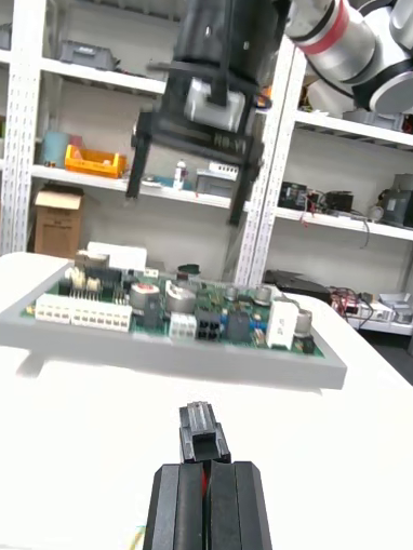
What is the distance between point (191, 517) and point (407, 198), measured point to point? [feet] Reply in plain English.
The distance from point (191, 517) to point (407, 198) is 10.1 feet.

Looking at this photo, what's the depth of point (281, 235)? [feet] Reply in plain English.
In camera coordinates, point (281, 235) has a depth of 9.8 feet.

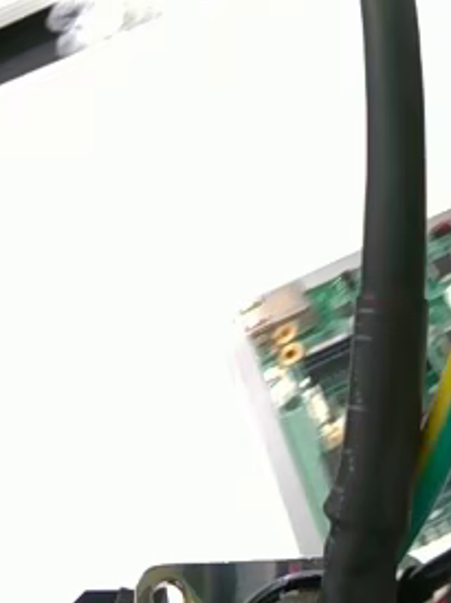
What is the distance between point (284, 465) and point (113, 45), measured point to point? [feet] Reply in plain English.
The distance from point (284, 465) to point (113, 45) is 2.4 feet.

Looking at this photo, what's the depth of point (113, 45)? [feet] Reply in plain English.
In camera coordinates, point (113, 45) has a depth of 3.1 feet.

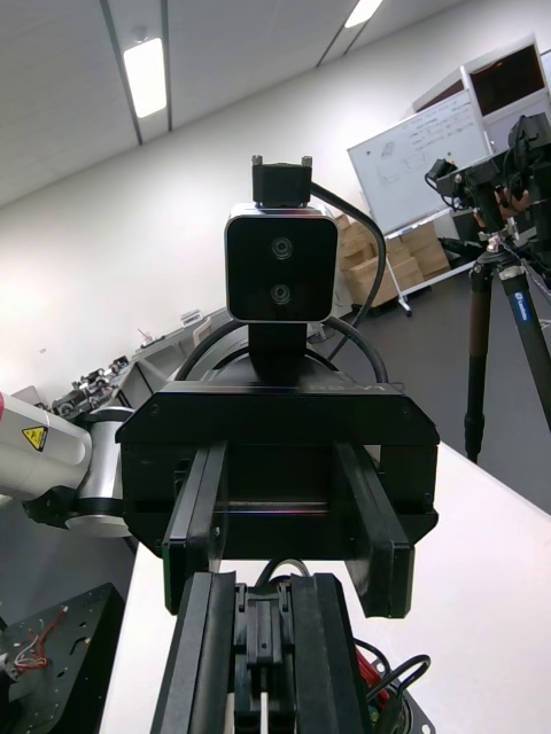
What is the distance between point (277, 197) and point (521, 709), measured point to point? [feet] Reply in plain English.
The distance from point (277, 197) to point (521, 709) is 1.8 feet.

Looking at this photo, what's the depth of point (137, 54)? [feet] Reply in plain English.
In camera coordinates, point (137, 54) has a depth of 11.0 feet.

